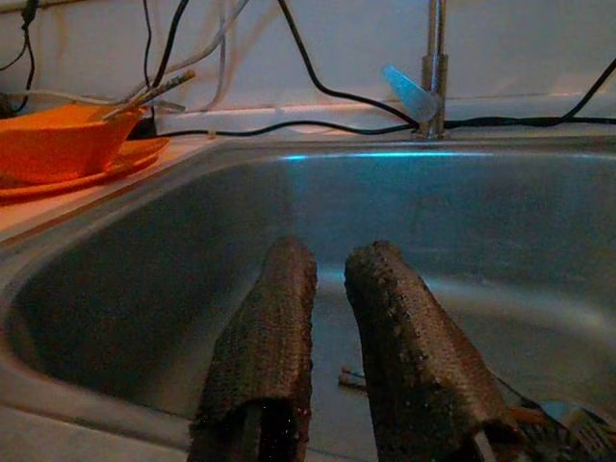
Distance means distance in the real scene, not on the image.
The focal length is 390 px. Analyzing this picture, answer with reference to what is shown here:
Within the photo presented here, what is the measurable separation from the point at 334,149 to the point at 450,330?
380 millimetres

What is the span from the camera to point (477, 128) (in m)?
0.444

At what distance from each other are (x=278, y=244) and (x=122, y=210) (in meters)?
0.258

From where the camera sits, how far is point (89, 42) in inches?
21.78

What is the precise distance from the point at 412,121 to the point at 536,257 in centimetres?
20.1

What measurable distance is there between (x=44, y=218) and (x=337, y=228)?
282mm

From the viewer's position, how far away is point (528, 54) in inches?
16.48

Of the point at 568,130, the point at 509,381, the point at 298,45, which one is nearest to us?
the point at 509,381

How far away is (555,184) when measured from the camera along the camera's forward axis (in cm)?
36.3

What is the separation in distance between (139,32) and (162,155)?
0.199 meters

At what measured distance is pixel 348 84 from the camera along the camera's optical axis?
481 millimetres

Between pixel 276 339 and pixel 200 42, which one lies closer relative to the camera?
pixel 276 339

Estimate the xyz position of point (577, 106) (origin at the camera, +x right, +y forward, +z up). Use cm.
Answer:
(29.3, 41.2, 13.0)

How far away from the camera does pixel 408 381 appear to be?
0.062 m

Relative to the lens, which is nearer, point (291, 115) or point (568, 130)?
point (568, 130)

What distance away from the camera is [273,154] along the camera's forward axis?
0.443 meters

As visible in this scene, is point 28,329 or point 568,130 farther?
point 568,130

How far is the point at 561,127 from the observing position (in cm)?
41.3

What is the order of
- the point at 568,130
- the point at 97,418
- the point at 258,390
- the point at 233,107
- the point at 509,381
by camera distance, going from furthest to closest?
the point at 233,107, the point at 568,130, the point at 509,381, the point at 97,418, the point at 258,390

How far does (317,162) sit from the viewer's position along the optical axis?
0.433 m

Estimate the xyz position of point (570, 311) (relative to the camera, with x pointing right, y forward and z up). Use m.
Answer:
(0.265, 0.382, -0.084)

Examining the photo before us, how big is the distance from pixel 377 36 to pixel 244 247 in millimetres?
290

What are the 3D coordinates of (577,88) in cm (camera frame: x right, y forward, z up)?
(29.9, 41.8, 15.2)
